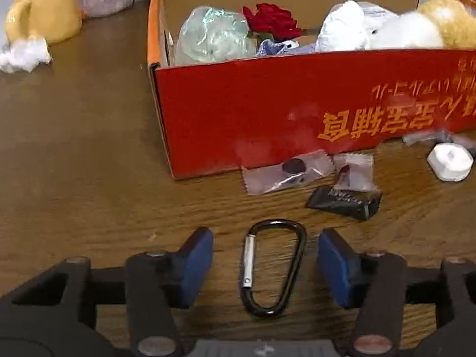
Which side of the yellow mug is the inner side, facing the black carabiner, in the image, right or left?
A) right B) left
-> A) right
So that the arms' paths don't cross, which object should the left-hand arm in the image handle, the black carabiner or the yellow mug?
A) the black carabiner B) the yellow mug
-> B) the yellow mug
Which fits the blank to make this true, closer to or farther from: 'the black carabiner is ___ the camera than the yellow mug'?
A) farther from B) closer to
-> B) closer to
For the black carabiner and the yellow mug to be equally far from the camera by moving only the yellow mug, should the yellow mug go away from the camera or toward the camera?
A) toward the camera B) away from the camera
-> A) toward the camera
